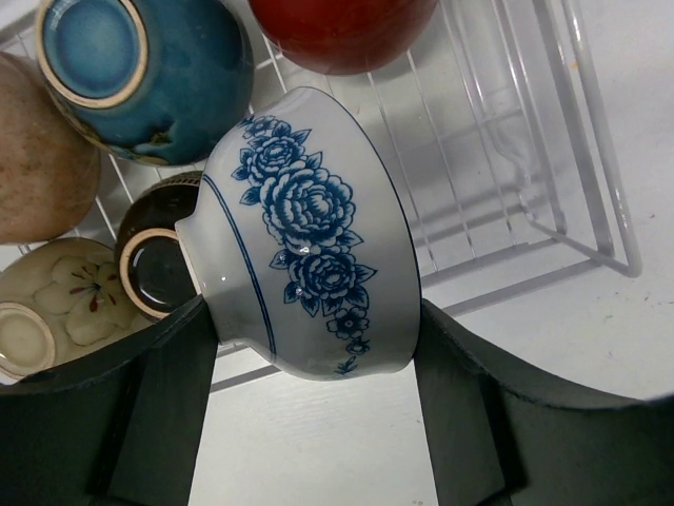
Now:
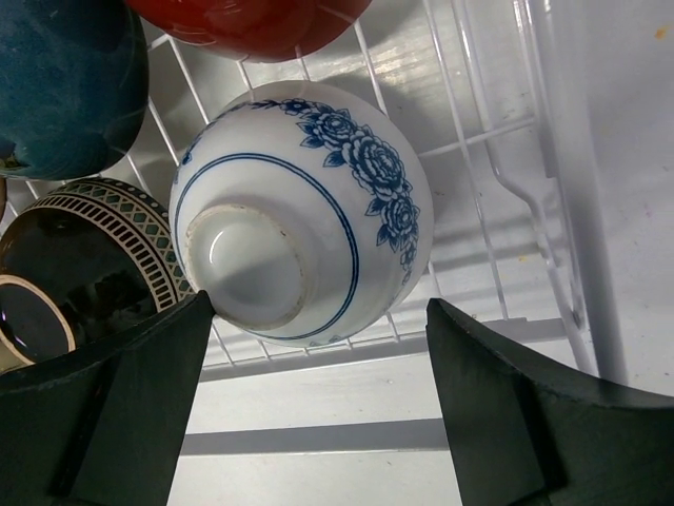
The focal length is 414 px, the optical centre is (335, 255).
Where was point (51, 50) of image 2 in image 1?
[212, 58]
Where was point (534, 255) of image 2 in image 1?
[519, 213]
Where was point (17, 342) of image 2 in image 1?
[141, 292]
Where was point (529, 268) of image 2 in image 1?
[515, 224]
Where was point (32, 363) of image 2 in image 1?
[151, 309]
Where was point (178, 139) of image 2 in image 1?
hidden
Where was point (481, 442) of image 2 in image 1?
on the gripper
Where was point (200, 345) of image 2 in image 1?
on the gripper
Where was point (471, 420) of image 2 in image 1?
on the gripper
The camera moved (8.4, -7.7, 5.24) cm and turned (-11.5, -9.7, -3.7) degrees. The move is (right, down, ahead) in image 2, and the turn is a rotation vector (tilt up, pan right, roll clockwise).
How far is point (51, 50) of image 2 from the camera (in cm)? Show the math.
In image 1: (212, 58)
Lens distortion: small
With the camera's turn undone = (212, 58) rotated by (11.5, 9.7, 3.7) degrees = (292, -53)
Disparity in x = 292 - 51 = 241 px
Pixels from centre = 292 - 335 = -43 px
Depth = (focal length × move right - pixels from centre × move ahead) / disparity = (414 × 8.4 - (-43) × 5.24) / 241 = (3477.6 - (-225.32)) / 241 = 3702.92 / 241 = 15.4 cm
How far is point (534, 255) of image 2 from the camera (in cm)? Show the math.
In image 1: (519, 213)
Lens distortion: small
With the camera's turn undone = (519, 213) rotated by (11.5, 9.7, 3.7) degrees = (627, 134)
Disparity in y = 134 - 255 = -121 px
Pixels from centre = 134 - 255 = -121 px
Depth = (focal length × move down - pixels from centre × move ahead) / disparity = (414 × (-7.7) - (-121) × 5.24) / (-121) = (-3187.8 - (-634.04)) / (-121) = -2553.76 / (-121) = 21.1 cm
